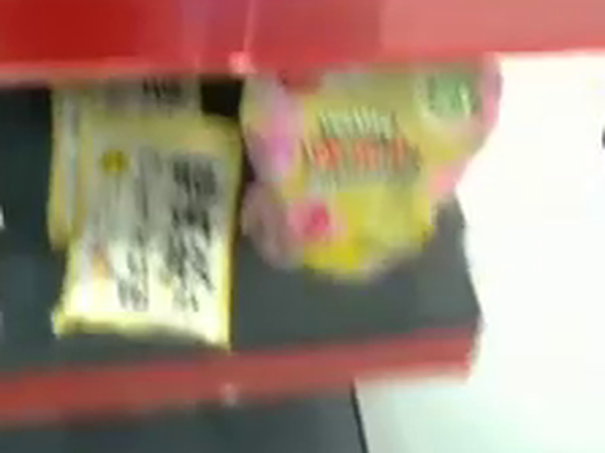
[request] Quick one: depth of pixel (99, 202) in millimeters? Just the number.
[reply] 696
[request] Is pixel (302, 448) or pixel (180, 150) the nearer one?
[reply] pixel (180, 150)
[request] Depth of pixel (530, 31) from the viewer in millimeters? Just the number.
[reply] 352
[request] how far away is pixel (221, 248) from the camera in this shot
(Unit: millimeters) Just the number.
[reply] 710
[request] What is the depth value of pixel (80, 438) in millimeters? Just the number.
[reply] 1041
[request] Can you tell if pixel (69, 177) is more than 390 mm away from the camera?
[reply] Yes
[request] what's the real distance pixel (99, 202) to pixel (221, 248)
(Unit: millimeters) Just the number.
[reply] 103
